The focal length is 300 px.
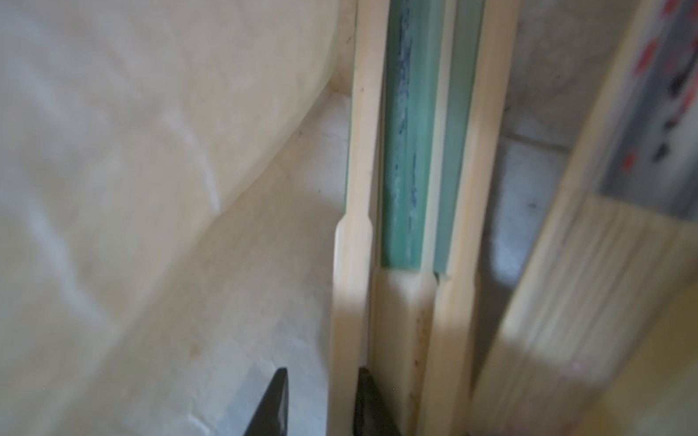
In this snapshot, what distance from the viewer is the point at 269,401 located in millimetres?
76

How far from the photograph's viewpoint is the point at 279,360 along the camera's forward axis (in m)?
0.12

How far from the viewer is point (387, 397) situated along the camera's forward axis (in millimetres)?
90

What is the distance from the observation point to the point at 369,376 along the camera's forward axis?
8.7cm

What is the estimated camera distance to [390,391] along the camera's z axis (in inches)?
3.48

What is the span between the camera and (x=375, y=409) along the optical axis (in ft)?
0.24

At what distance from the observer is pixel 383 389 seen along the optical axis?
0.09m
